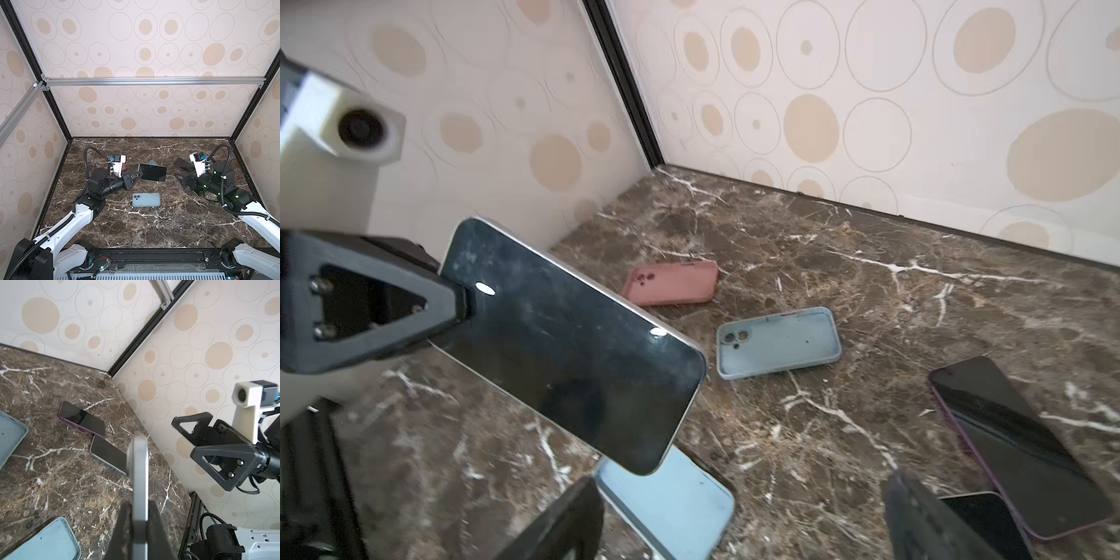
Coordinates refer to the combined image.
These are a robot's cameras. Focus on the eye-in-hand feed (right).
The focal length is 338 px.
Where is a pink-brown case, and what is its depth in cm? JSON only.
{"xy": [673, 281], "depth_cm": 53.2}
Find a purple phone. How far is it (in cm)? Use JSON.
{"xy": [1015, 439], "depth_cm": 29.8}
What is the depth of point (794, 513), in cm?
30.3
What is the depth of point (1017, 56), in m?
0.363
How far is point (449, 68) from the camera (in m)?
0.530
